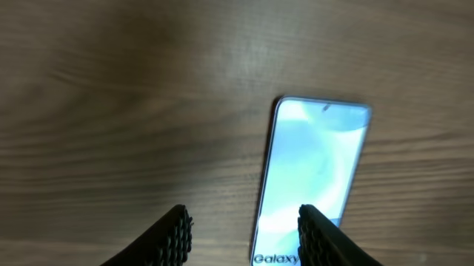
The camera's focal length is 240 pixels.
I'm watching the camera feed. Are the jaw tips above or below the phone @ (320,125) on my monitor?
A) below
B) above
A) below
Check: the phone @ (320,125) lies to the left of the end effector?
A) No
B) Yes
A) No
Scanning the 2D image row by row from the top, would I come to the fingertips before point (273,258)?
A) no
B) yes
B) yes
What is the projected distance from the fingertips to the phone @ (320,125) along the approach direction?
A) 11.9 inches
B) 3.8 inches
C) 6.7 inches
B) 3.8 inches
